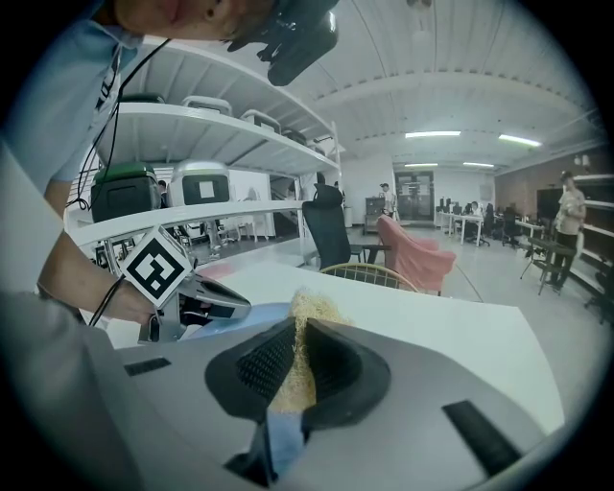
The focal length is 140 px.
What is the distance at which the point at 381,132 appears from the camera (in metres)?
2.764

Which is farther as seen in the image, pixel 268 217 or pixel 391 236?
pixel 268 217

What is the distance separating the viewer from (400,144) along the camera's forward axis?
313.3cm

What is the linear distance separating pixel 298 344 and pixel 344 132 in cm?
413.9

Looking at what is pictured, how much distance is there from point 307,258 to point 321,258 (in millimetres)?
166

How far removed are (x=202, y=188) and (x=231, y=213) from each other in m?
0.219

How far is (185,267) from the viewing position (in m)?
0.139

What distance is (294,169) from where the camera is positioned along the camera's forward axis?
1.451 meters

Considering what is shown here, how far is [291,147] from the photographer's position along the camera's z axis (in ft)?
2.828

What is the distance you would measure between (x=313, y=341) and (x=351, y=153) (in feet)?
16.630

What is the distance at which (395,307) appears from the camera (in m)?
0.248

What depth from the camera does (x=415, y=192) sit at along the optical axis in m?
4.328

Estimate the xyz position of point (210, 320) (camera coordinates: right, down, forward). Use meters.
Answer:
(-0.156, 0.122, 0.205)

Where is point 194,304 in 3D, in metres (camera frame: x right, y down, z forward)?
(-0.150, 0.077, 0.165)

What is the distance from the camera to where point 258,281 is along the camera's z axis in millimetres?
436

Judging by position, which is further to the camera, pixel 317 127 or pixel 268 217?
pixel 268 217

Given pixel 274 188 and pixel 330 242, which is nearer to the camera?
pixel 330 242
